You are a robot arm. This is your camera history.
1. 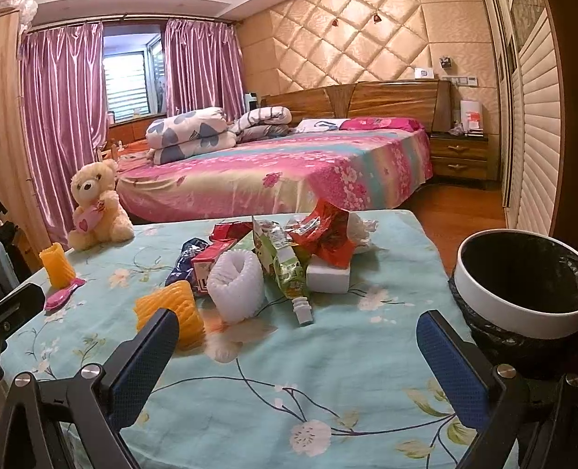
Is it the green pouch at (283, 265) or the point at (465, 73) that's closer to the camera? green pouch at (283, 265)
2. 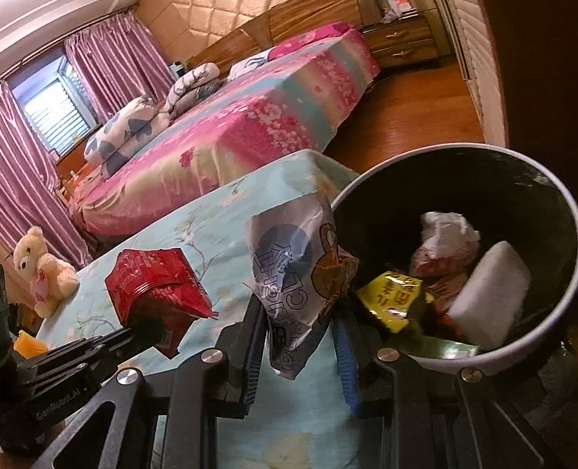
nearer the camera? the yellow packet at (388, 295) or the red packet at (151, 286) red packet
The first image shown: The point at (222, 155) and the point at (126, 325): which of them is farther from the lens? point at (222, 155)
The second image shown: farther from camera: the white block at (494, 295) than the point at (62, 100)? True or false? False
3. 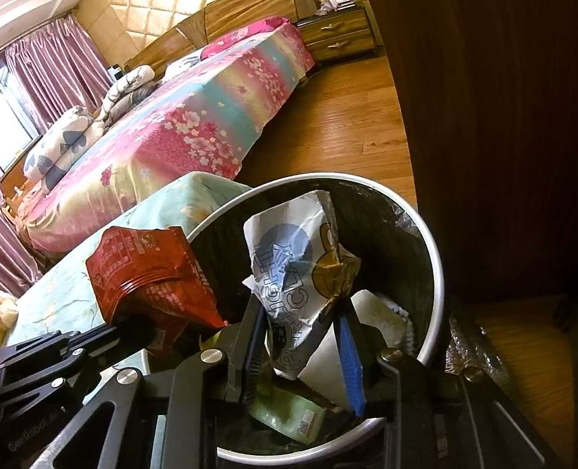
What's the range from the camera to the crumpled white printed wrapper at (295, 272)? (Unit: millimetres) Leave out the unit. 110
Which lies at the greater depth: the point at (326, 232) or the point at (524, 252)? point at (524, 252)
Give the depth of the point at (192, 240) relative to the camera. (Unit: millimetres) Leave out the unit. 221
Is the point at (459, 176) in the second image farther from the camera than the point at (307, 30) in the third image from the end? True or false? False
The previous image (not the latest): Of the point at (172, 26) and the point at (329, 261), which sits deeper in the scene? point at (172, 26)
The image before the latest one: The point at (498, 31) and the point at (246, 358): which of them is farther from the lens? point at (498, 31)
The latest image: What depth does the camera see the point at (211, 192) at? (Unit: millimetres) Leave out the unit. 393
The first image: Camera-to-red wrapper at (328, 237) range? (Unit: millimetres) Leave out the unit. 328
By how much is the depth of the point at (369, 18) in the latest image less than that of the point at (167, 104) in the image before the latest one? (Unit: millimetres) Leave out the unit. 299
